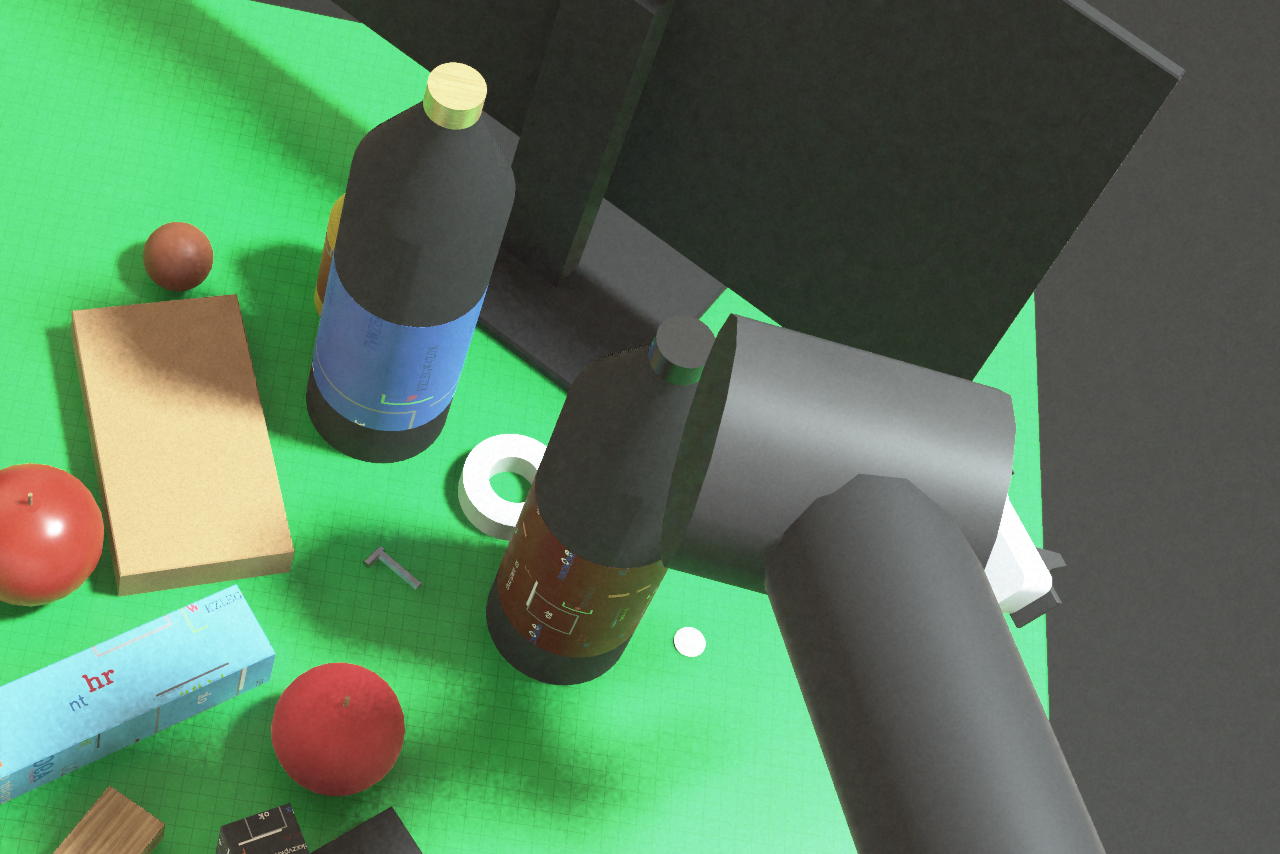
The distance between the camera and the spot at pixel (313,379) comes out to 1.32 meters.
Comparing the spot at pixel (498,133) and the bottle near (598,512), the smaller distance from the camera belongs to the bottle near (598,512).
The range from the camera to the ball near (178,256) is 1.34 meters.
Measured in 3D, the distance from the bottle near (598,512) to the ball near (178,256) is 0.37 meters.
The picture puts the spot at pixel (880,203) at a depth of 1.24 meters.
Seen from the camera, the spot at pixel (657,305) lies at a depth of 1.44 meters.
